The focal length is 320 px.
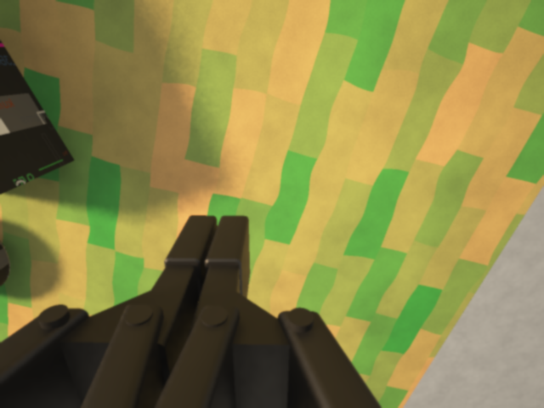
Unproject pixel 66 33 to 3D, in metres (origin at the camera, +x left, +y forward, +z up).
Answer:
(0.142, 0.222, 0.118)

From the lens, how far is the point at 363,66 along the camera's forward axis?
0.742 ft

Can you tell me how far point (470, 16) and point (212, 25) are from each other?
17.2 centimetres

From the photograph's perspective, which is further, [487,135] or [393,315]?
[393,315]

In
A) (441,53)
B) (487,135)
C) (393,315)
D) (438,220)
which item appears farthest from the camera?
(393,315)

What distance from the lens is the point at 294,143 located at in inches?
9.79

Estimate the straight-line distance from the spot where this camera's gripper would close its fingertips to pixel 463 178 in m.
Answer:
0.23

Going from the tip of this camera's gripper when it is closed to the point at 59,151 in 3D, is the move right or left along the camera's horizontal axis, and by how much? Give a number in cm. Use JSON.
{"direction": "left", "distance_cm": 14.5}

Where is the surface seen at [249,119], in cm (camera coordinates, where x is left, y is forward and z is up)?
(1.7, 24.2, 6.4)

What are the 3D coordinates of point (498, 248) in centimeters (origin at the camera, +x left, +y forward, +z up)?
(-19.8, 28.1, -3.9)

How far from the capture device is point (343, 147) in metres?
0.25

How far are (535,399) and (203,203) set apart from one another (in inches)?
64.93

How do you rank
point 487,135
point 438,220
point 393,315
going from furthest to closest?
point 393,315
point 438,220
point 487,135

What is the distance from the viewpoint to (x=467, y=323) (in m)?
1.11

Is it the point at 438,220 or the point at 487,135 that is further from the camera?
the point at 438,220

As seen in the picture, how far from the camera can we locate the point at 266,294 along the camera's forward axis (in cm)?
30.6

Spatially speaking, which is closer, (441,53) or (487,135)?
(441,53)

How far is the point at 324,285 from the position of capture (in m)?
0.30

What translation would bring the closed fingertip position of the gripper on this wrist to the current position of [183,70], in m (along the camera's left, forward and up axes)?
(0.047, 0.128, 0.109)

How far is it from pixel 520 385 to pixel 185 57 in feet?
5.33

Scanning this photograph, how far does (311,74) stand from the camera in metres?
0.23

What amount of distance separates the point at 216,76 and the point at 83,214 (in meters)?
0.17

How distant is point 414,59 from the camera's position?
224 millimetres

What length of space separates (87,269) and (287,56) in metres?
0.26

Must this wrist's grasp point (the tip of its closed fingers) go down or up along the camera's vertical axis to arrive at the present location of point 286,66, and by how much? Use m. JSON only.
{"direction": "up", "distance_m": 0.111}

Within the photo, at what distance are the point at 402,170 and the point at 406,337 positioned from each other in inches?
7.01

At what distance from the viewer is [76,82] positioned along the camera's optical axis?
0.23 meters
